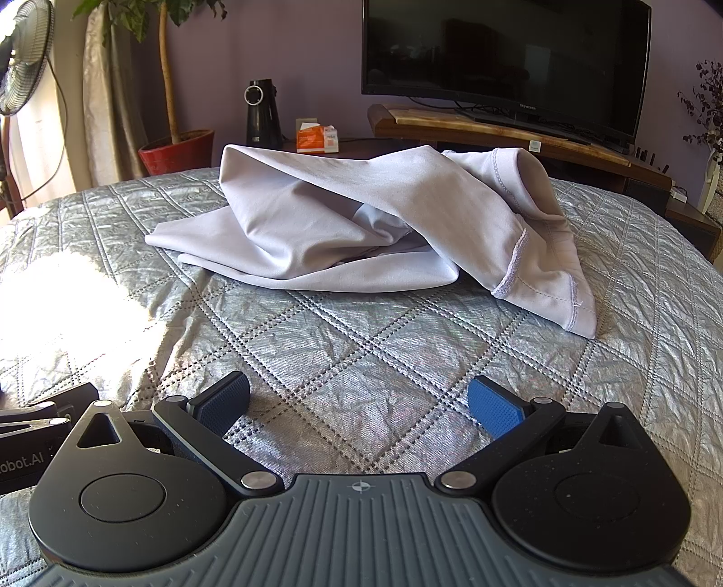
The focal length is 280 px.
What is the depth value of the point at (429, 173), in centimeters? 20.5 cm.
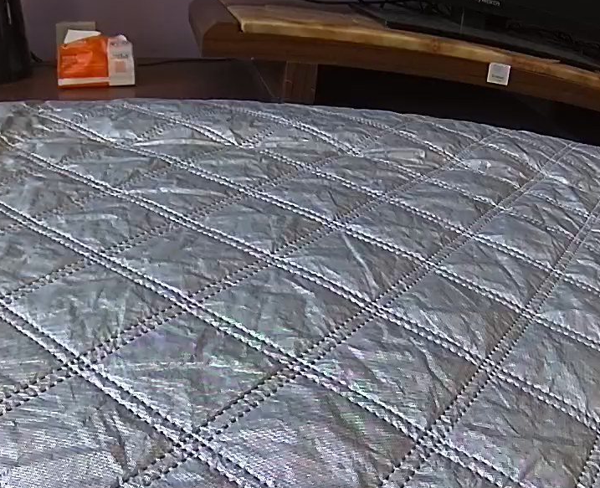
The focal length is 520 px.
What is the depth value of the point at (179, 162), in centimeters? 33.2 cm.
